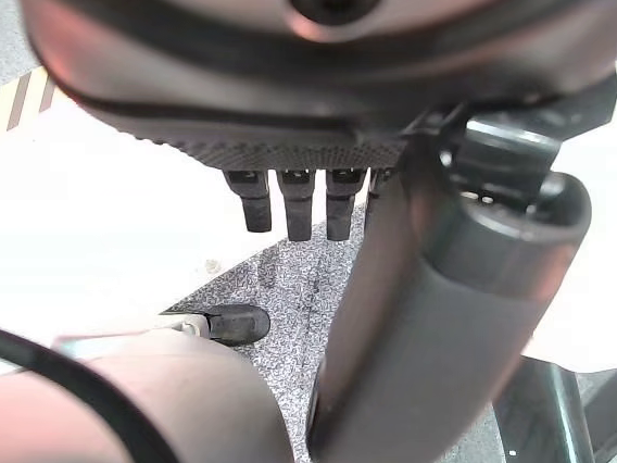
I'd like the distance from the camera to the surface at (147,191). Measure in mm. Tell me briefly. Answer: The distance between the lens and the surface at (147,191) is 614 mm.
Roughly how far is the surface at (271,400) from the surface at (439,314) in the actual scene? Measure in mm. Tell me briefly. Answer: Going straight from the surface at (271,400) to the surface at (439,314) covers 110 mm.
Estimate, in the real 3D scene, the distance from the surface at (147,191) to the surface at (34,368). Measure in mm. Tell me briefly. Answer: distance from the surface at (147,191) to the surface at (34,368) is roughly 583 mm
How far away from the viewer does the surface at (24,89) sit? Measure in mm. Tell me briefly. Answer: Relative to the camera, the surface at (24,89) sits at a depth of 625 mm.
Distance of the surface at (449,405) from camera < 30 mm? (yes/no) Answer: No.
